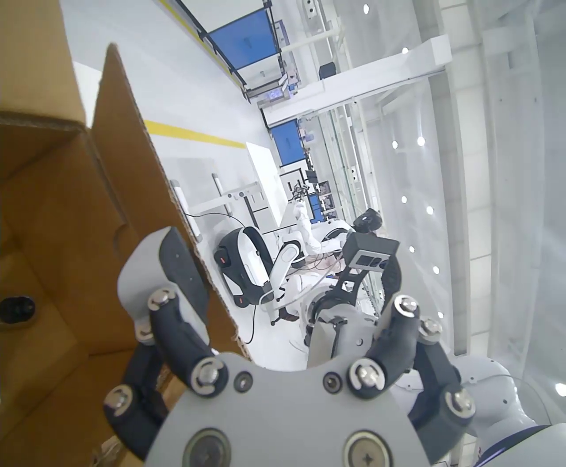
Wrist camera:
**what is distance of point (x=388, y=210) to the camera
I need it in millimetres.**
7782 mm

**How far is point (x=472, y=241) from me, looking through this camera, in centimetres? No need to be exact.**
627 cm

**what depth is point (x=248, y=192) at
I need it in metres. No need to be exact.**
1.50 m

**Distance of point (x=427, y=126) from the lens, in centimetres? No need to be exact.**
637 cm

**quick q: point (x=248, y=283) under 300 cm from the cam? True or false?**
true

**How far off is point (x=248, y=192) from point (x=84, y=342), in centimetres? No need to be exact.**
133 cm

